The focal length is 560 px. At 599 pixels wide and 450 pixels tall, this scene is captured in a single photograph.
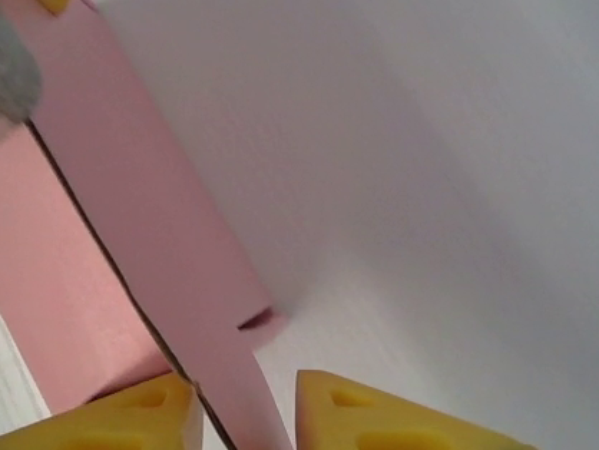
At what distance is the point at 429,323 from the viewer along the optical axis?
8.11 inches

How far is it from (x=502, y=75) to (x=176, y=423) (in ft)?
0.614

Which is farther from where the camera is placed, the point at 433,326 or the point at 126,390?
the point at 433,326

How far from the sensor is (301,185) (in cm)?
21.3

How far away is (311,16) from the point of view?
220 mm

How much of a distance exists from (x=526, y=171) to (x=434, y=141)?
0.112ft

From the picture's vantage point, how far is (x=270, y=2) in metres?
0.221

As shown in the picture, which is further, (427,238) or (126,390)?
(427,238)

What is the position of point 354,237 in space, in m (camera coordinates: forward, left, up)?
(0.210, -0.020, -0.004)

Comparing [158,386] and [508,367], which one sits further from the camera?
[508,367]

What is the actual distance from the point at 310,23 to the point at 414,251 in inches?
3.84

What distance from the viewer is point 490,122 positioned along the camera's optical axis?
0.695 feet

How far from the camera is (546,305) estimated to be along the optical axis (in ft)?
0.671

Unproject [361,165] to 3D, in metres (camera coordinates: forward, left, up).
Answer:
(0.213, -0.023, 0.023)

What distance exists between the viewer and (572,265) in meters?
0.205

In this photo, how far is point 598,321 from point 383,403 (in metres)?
0.152

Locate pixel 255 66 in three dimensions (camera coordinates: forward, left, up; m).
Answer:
(0.219, 0.017, 0.063)

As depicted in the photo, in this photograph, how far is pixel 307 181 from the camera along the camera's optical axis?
213 mm

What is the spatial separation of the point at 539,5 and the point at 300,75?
95mm

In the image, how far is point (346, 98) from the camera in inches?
8.49

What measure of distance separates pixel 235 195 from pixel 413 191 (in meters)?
0.066
